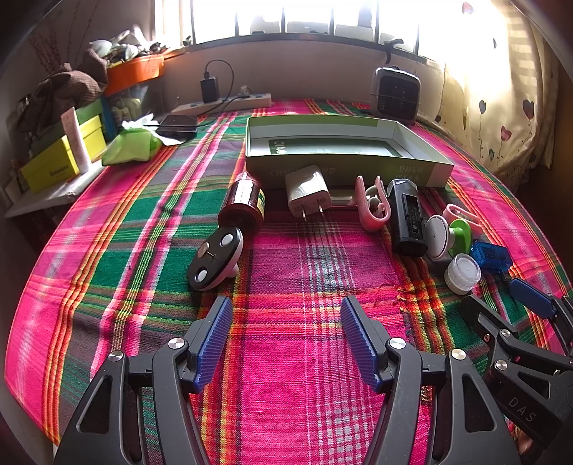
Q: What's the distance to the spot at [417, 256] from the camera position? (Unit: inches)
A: 5.7 inches
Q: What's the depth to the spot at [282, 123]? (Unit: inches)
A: 11.2 inches
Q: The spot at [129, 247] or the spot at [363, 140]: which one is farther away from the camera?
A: the spot at [363, 140]
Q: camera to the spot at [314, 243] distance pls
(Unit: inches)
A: 6.2 inches
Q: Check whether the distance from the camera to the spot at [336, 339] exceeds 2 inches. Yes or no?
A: yes
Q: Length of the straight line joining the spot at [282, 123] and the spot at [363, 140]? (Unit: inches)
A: 5.0 inches
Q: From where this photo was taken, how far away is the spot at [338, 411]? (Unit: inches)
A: 3.3 inches
